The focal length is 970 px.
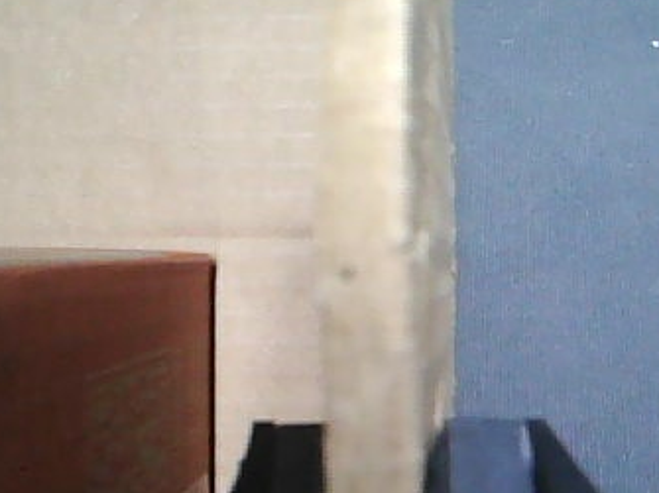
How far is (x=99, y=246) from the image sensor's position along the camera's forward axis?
10.71 inches

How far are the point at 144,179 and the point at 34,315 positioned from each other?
5.05 inches

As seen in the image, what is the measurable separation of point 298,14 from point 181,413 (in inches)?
4.45

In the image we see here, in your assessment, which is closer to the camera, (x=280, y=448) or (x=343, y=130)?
(x=343, y=130)

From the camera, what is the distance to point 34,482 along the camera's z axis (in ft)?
0.511

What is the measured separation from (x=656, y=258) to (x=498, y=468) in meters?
0.479

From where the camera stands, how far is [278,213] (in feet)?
0.884

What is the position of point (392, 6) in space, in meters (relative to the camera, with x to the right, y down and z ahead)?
(0.005, -0.019, 0.076)

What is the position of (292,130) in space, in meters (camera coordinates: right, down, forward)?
(-0.010, -0.032, 0.270)

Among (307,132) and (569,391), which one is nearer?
(307,132)

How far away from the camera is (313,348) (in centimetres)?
27.3

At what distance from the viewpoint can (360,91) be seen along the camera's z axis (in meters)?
0.077

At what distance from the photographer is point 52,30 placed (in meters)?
0.280

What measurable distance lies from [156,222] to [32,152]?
0.136 ft

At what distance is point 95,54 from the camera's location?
0.278 meters

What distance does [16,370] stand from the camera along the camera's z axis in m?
0.147

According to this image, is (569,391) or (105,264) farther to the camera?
(569,391)

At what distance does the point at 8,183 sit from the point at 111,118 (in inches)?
1.34

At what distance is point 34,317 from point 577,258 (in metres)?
0.436

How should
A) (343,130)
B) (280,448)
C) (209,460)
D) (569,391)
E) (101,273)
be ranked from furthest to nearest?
(569,391)
(209,460)
(101,273)
(280,448)
(343,130)

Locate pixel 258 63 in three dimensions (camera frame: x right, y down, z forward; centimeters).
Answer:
(-1.9, -5.1, 27.1)

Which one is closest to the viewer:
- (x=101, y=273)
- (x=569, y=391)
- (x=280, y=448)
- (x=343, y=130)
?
(x=343, y=130)

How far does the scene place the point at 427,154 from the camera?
89 millimetres
